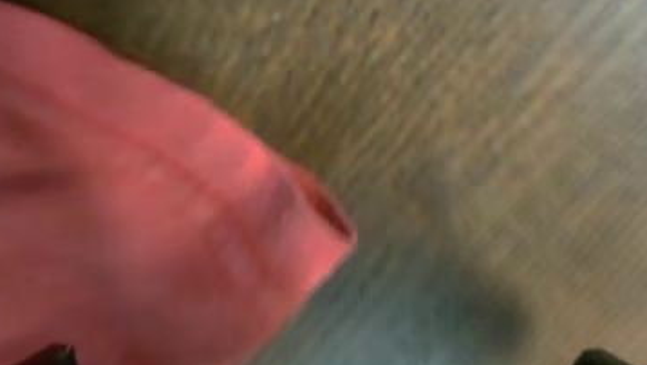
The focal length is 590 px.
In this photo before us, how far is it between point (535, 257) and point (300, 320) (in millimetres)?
45

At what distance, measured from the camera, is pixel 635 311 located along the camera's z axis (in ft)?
0.340

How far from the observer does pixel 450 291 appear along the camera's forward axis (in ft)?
0.348

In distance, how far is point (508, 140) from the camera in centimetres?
9.2

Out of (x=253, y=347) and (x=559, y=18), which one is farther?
(x=253, y=347)

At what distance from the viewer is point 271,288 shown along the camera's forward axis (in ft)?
0.349

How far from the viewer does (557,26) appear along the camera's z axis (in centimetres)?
8.3

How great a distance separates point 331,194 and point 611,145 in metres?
0.045

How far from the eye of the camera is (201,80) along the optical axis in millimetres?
93

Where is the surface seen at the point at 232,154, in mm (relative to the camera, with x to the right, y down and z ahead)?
(-15, -5, 96)

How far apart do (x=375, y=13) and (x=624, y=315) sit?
6.9 cm

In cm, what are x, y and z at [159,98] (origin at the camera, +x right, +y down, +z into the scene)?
(-2.6, -1.3, 9.3)

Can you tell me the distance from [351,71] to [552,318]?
5.8 centimetres

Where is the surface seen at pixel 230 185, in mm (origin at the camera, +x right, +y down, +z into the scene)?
(-16, 0, 98)

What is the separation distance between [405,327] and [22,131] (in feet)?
0.252

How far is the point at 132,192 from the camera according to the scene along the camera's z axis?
103mm

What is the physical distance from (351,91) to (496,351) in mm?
58

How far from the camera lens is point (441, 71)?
0.288ft

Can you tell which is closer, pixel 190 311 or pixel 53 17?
pixel 53 17

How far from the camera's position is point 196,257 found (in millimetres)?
107
